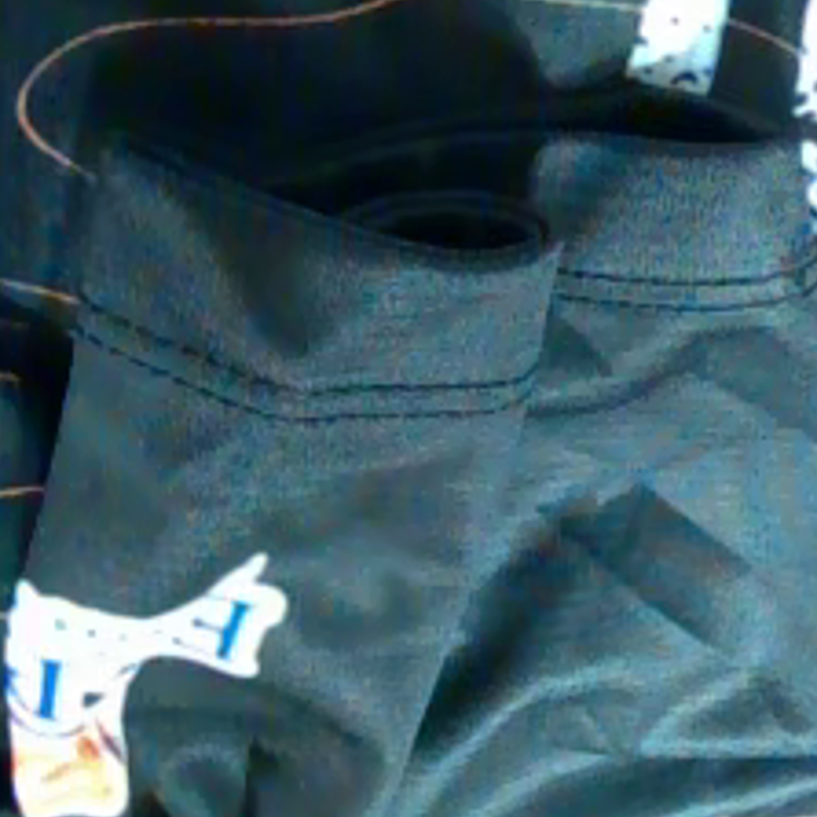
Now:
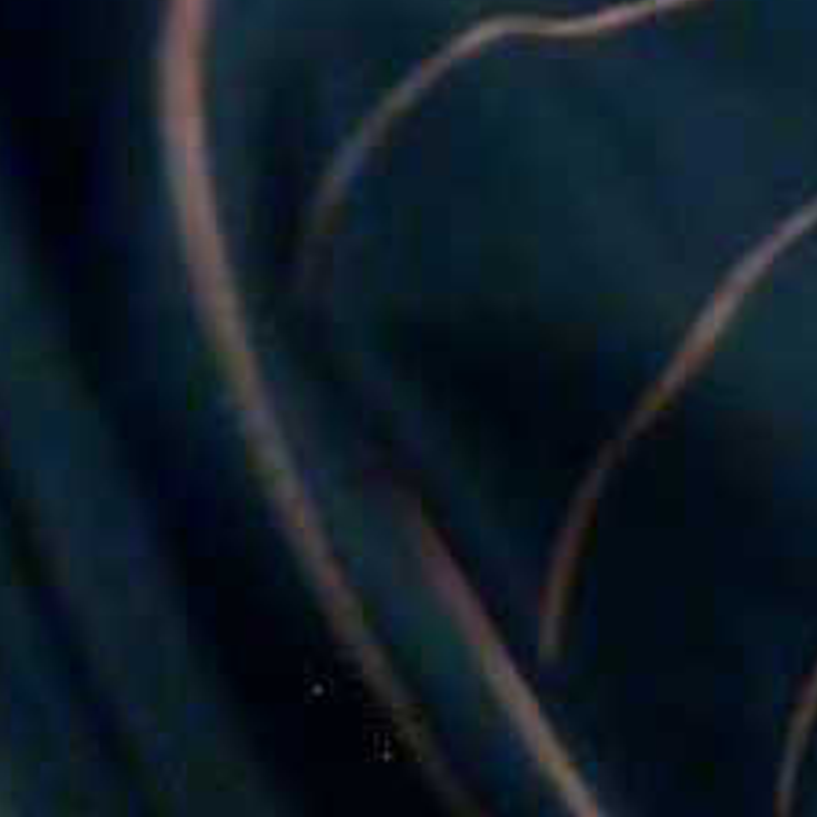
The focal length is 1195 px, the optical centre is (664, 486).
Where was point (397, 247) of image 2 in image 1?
out of view
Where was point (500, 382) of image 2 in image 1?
out of view
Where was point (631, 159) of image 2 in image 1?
out of view
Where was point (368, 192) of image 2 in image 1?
out of view
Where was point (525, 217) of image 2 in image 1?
out of view
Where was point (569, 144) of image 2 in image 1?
out of view
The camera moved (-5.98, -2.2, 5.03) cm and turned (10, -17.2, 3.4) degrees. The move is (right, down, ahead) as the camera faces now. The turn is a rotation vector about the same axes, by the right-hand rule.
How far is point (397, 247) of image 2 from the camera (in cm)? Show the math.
Same point in image 1: out of view, so can't triangulate
Depth by eye ≈ 7.3 cm
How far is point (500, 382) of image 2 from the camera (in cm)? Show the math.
Same point in image 1: out of view, so can't triangulate
Depth by eye ≈ 7.6 cm
